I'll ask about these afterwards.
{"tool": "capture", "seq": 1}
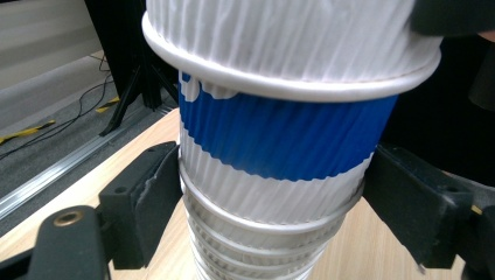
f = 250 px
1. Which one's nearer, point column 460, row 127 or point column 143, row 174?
point column 143, row 174
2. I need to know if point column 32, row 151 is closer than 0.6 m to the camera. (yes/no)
no
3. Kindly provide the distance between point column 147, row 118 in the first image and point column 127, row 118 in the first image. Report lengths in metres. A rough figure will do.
around 0.1 m
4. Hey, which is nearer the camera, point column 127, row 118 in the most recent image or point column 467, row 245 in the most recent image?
point column 467, row 245 in the most recent image
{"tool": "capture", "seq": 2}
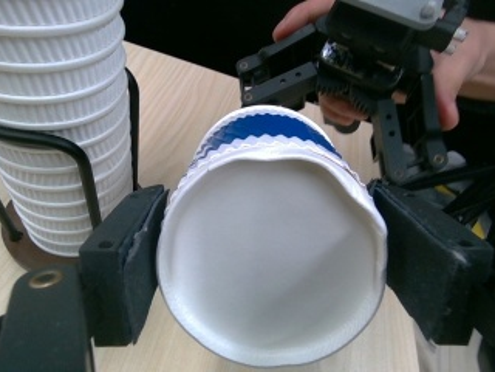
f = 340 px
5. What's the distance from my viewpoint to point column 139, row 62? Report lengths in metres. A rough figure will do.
around 0.4 m
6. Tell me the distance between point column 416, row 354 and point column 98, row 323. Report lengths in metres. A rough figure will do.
around 0.3 m
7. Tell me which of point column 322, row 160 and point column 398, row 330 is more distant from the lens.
point column 398, row 330
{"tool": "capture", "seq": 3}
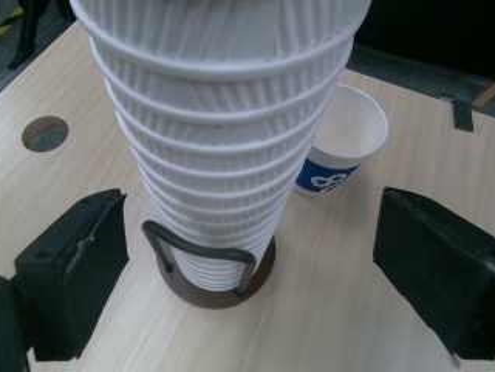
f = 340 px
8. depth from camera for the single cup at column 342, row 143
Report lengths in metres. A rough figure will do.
around 0.3 m
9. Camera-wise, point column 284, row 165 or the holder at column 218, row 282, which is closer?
point column 284, row 165
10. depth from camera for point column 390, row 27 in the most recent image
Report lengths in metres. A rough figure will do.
around 1.2 m
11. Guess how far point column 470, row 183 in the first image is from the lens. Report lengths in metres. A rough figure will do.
around 1.4 m
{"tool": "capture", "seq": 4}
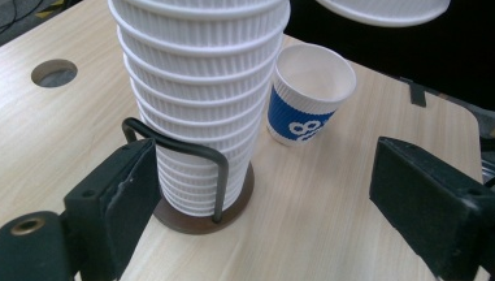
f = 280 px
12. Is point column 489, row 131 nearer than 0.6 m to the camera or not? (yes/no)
no
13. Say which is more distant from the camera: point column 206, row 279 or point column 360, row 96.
point column 360, row 96
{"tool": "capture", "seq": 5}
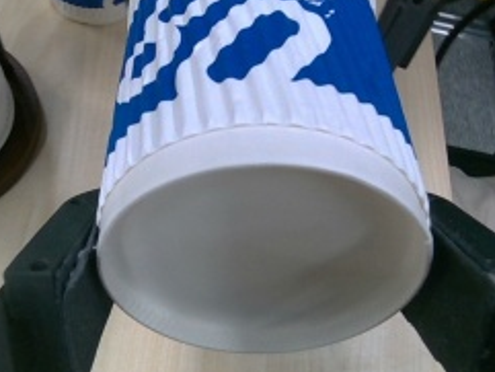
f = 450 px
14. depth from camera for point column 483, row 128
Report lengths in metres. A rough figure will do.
around 1.2 m
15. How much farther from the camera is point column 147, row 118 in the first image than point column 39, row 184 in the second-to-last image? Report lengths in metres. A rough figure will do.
1.3 m
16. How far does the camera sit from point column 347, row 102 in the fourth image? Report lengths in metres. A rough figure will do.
around 0.4 m
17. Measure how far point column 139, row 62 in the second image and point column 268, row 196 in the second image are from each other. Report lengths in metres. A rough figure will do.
around 0.4 m
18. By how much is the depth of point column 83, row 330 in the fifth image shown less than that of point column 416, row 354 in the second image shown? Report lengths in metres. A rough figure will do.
0.2 m
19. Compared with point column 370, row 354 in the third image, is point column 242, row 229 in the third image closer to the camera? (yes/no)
yes
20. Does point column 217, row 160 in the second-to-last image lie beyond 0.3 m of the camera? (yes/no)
no
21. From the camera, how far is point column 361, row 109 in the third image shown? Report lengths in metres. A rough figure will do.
around 0.3 m
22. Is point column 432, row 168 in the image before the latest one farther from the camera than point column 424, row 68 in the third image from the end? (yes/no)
no
